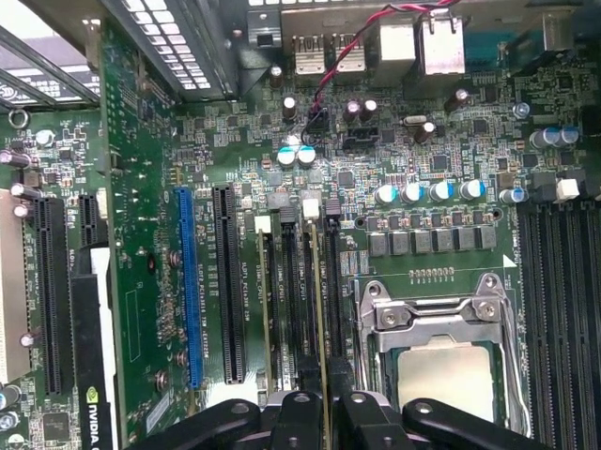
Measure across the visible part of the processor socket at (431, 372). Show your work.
Physical size ≈ 4.4 cm
Edges: (398, 367), (492, 382)
Size in pixels = √((492 - 398)² + (382 - 367)²) = 95 px
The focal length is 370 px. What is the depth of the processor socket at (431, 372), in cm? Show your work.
Distance from the camera = focal length × physical size / size in pixels = 370 × 4.4 / 95 = 17.1 cm
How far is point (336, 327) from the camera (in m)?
0.175
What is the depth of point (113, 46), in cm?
11.2
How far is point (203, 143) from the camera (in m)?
0.177
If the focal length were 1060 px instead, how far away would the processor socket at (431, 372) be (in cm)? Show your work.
Distance from the camera = focal length × physical size / size in pixels = 1060 × 4.4 / 95 = 49.1 cm
